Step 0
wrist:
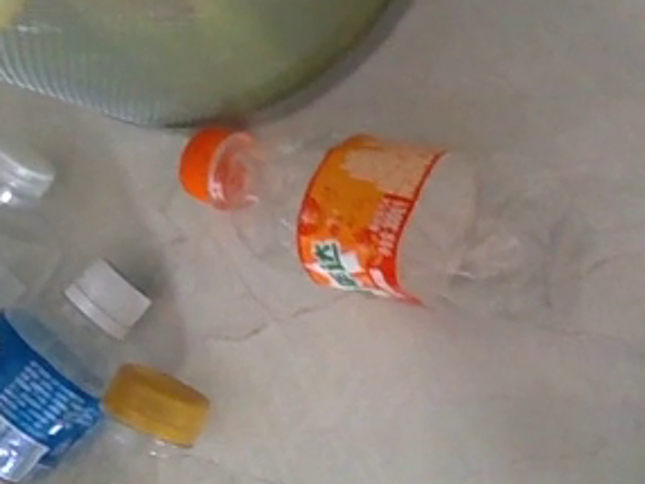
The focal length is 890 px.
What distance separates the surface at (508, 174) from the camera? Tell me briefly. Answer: Maybe 337mm.
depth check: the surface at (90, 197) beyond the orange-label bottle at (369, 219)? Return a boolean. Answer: True
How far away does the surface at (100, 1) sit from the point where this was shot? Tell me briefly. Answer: Roughly 238mm from the viewpoint.
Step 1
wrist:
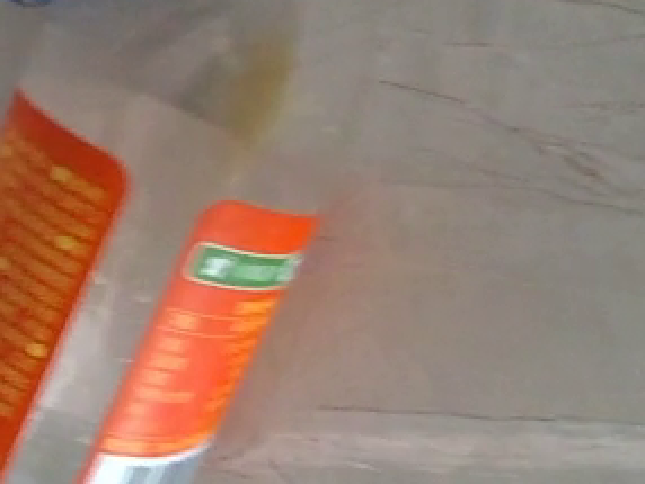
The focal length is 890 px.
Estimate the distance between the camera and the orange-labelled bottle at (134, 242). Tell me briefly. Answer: About 136mm.
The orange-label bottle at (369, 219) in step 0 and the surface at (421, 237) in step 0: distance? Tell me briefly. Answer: approx 19mm
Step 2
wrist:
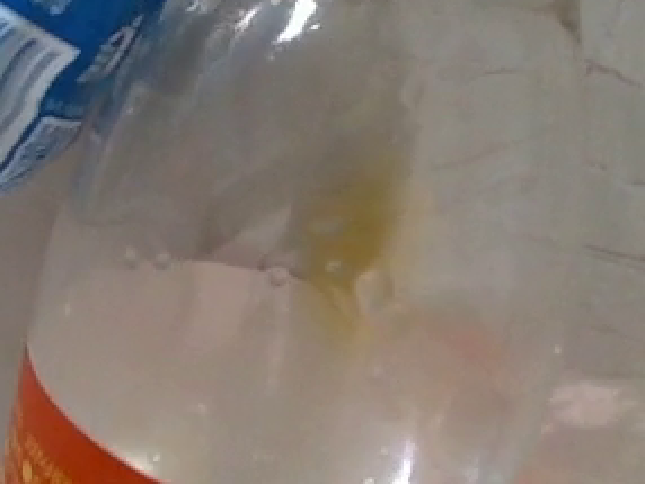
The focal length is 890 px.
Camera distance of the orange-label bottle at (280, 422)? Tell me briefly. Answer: Around 82mm.
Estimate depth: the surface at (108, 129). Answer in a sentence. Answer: It's 93mm away.
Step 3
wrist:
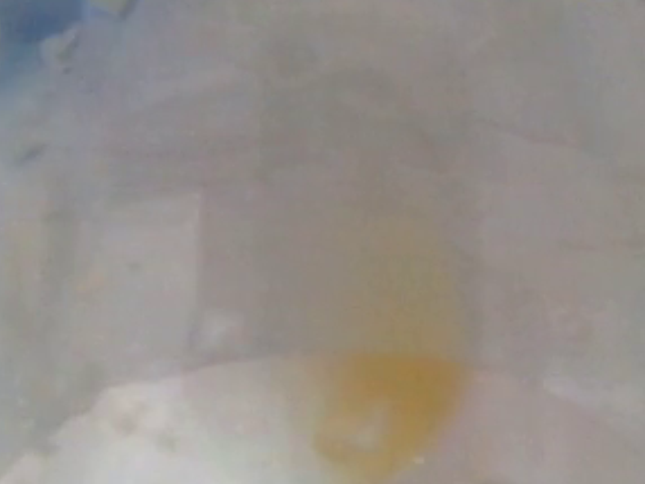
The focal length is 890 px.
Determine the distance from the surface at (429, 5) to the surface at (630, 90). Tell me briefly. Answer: Estimated: 34mm.
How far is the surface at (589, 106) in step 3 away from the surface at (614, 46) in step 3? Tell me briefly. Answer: roughly 10mm
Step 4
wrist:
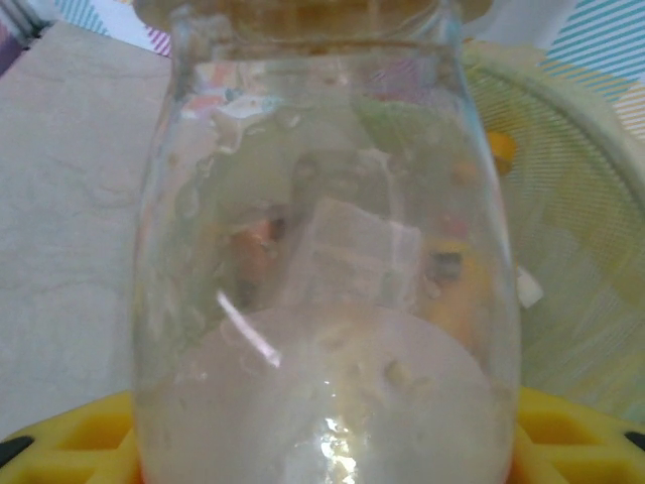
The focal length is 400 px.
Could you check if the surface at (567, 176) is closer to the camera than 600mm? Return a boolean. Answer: True
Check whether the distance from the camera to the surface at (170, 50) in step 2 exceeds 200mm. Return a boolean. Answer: False
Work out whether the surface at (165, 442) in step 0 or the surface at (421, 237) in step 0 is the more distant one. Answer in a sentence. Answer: It would be the surface at (165, 442) in step 0.
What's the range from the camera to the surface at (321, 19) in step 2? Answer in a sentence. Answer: It's roughly 83mm from the lens.
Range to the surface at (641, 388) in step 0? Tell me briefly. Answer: Roughly 313mm.
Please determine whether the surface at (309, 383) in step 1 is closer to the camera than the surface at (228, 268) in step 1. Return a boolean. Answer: False
